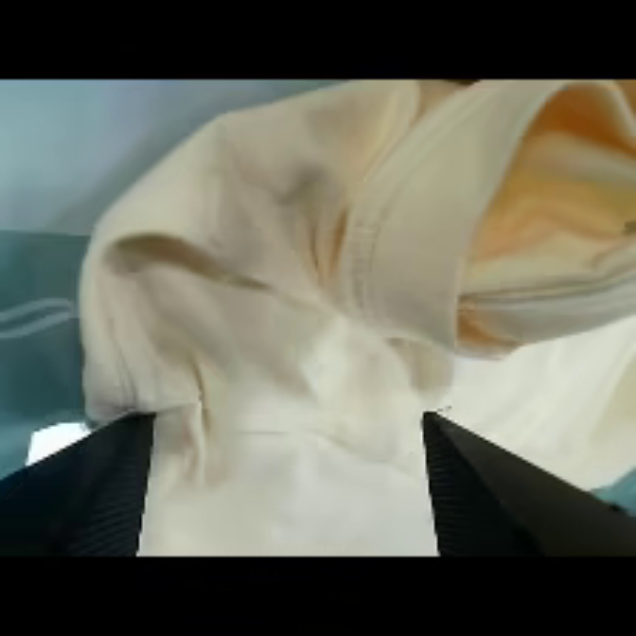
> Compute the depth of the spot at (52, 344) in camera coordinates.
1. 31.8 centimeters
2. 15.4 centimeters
2
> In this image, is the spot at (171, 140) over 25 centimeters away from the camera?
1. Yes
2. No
2
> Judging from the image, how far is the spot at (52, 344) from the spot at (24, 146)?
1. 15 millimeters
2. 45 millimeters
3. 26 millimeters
2
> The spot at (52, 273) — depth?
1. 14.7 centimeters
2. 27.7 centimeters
1
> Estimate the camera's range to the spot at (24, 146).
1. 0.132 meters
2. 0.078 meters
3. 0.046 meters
1
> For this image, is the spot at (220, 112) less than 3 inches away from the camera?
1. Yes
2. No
2
